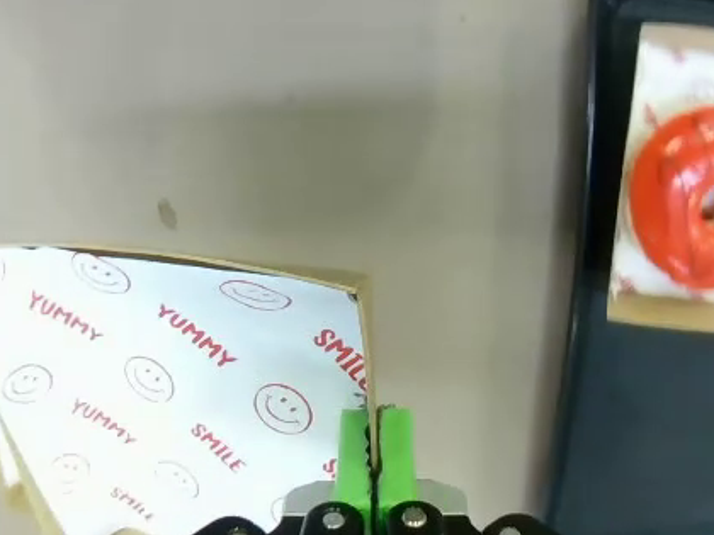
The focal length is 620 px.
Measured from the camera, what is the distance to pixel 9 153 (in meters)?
0.341

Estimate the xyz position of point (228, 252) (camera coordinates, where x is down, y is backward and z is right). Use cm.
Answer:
(-0.9, -34.5, -7.3)

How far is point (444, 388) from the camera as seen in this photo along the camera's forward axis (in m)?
0.357

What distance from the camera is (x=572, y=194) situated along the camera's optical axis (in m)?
0.312

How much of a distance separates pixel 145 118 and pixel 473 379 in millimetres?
241

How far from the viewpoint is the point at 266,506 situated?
0.176m

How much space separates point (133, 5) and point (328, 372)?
256mm

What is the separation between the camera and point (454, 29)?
29.2 cm

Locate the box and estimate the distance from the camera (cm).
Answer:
[160, 377], 16.2 cm

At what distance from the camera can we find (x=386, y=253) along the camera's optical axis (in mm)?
334

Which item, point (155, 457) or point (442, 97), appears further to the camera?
point (442, 97)

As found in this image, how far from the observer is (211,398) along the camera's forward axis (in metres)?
0.161

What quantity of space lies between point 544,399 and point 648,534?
0.143 meters

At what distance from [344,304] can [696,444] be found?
1.033 feet

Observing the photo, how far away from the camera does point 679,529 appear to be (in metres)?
0.368

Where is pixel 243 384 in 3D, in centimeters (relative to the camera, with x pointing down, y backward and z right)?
(3.1, -15.8, -3.0)

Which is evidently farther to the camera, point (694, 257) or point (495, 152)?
point (495, 152)

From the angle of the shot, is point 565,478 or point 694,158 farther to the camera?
point 565,478
